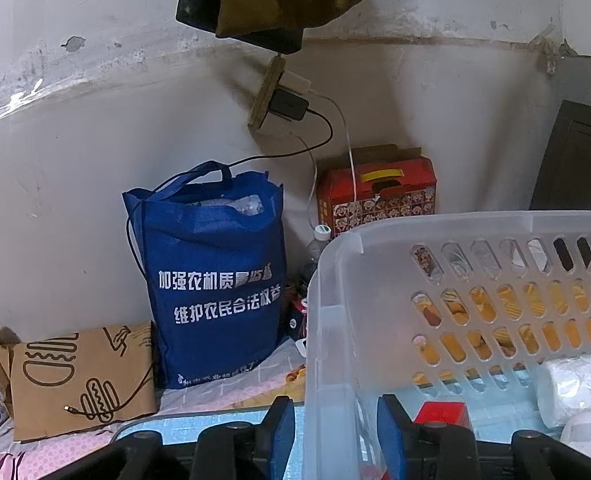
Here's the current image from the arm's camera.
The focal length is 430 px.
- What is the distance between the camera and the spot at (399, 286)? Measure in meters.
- ~0.204 m.
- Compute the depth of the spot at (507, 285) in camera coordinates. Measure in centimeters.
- ~20.7 cm.
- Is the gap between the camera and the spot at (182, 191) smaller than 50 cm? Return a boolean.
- False
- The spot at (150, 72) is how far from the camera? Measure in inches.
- ~25.7 in.
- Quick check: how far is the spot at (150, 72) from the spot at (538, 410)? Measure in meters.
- ~0.710 m.
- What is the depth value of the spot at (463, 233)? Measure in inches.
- ~7.7 in.
